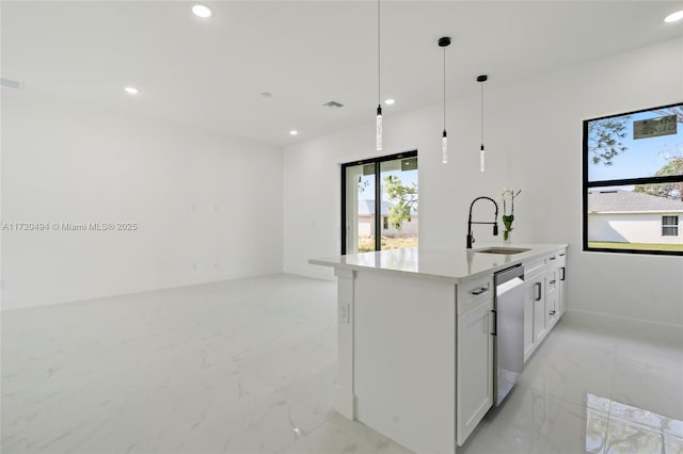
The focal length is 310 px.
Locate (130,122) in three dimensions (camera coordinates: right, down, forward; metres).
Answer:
(-3.42, -1.70, 5.05)

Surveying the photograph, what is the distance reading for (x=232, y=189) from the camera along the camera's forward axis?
6312 millimetres

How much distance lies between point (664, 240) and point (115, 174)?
7.11 metres

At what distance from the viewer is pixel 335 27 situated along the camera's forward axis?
2771 millimetres

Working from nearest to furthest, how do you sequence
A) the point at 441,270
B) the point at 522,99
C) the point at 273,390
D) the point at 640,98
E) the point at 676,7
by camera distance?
the point at 441,270 → the point at 273,390 → the point at 676,7 → the point at 640,98 → the point at 522,99

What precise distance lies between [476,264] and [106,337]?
3.54m

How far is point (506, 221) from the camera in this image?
3584mm

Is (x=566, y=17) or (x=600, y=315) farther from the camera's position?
(x=600, y=315)

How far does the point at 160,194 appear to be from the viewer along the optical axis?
5.41 meters

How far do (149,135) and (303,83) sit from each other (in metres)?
3.09

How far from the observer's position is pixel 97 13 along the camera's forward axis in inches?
101

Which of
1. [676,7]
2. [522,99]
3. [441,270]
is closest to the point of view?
[441,270]

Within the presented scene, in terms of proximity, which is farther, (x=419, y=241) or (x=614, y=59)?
(x=419, y=241)

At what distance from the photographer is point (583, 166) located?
3.45 m

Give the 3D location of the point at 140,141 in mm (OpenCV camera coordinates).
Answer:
(-3333, -1423, 5164)

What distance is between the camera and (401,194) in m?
5.26

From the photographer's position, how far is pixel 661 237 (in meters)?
3.12

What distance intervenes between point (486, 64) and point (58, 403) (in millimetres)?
4688

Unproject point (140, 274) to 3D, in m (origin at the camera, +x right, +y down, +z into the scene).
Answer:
(-3.33, 0.79, 5.15)

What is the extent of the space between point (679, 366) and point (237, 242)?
6.24m

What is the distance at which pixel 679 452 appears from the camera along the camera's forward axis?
1.55 metres

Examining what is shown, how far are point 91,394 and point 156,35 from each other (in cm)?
299

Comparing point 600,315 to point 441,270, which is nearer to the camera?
point 441,270
